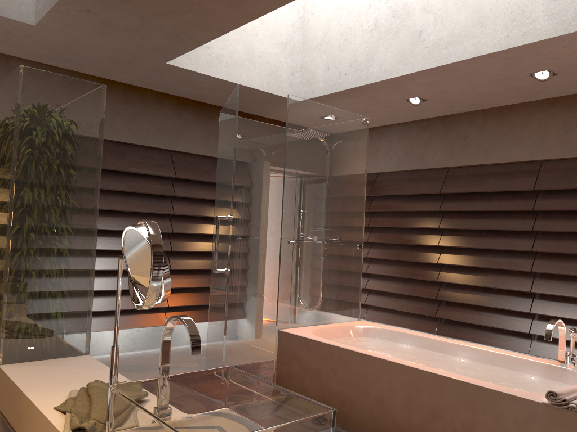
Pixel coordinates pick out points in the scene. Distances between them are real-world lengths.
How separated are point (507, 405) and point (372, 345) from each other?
134cm

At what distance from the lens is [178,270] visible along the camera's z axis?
526 centimetres

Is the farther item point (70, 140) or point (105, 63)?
point (105, 63)

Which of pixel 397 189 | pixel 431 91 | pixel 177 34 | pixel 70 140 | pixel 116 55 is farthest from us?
pixel 397 189

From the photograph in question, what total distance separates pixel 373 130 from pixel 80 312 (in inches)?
187

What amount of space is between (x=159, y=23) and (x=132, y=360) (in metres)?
2.85

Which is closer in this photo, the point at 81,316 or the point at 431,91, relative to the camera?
the point at 81,316

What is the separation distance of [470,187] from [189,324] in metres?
4.49

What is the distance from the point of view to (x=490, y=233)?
5.01 m

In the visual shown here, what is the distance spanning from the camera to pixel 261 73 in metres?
4.61

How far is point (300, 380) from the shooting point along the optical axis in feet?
11.0

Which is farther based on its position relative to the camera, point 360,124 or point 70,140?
point 360,124

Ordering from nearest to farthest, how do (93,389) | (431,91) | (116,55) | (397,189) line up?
1. (93,389)
2. (116,55)
3. (431,91)
4. (397,189)

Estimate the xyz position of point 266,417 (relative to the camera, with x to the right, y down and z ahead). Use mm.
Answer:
(-54, 497, 1233)

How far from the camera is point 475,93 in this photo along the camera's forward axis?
439 centimetres

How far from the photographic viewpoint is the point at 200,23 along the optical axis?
319 cm

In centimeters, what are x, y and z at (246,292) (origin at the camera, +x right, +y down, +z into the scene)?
(-38, 68, 448)

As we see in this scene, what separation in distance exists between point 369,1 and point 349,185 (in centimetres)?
164

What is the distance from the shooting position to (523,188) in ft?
15.4

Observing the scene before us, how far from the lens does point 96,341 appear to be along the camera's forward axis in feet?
15.7

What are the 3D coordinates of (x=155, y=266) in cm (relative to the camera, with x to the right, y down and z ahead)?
(-25, 10, 95)

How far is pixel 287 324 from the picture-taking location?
11.9 ft

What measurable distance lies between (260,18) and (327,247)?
7.40 feet
